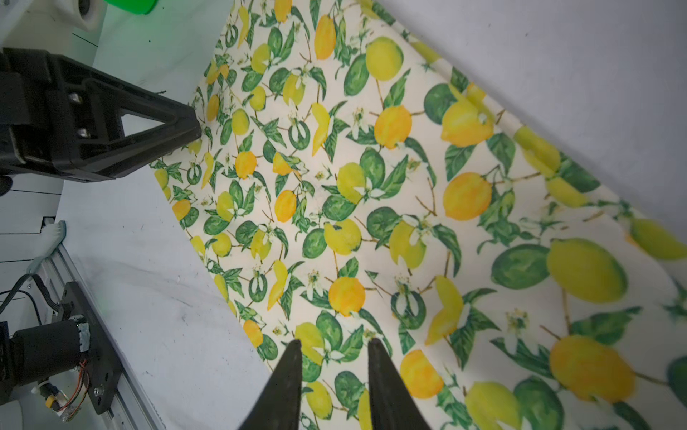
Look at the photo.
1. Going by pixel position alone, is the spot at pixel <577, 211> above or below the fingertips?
above
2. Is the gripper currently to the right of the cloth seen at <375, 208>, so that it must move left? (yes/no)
no
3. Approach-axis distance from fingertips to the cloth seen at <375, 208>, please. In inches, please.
2.8
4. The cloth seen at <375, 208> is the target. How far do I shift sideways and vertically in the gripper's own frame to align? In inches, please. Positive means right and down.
1.1, -0.9
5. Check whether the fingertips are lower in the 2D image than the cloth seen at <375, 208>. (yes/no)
yes
